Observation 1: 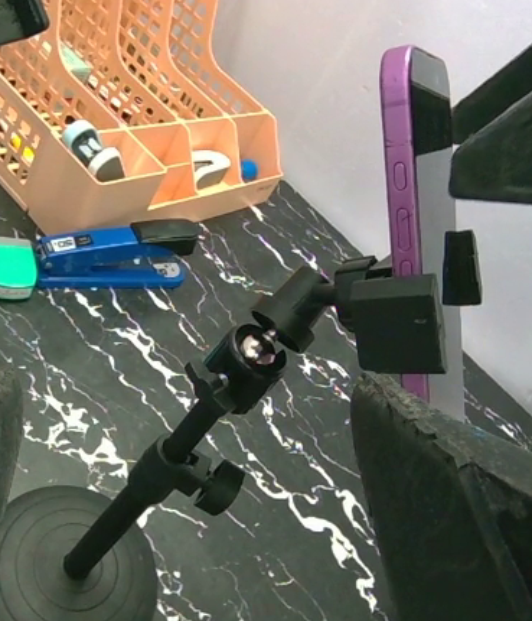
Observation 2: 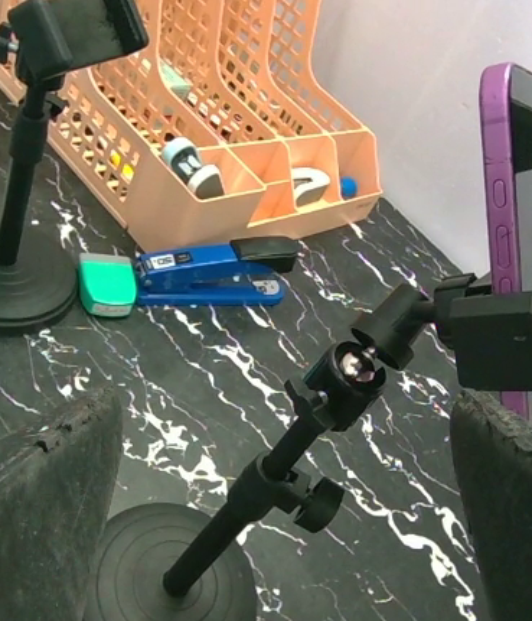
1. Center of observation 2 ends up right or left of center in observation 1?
left
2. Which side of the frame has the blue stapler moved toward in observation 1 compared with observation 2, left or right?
left
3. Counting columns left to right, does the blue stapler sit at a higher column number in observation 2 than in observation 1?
yes
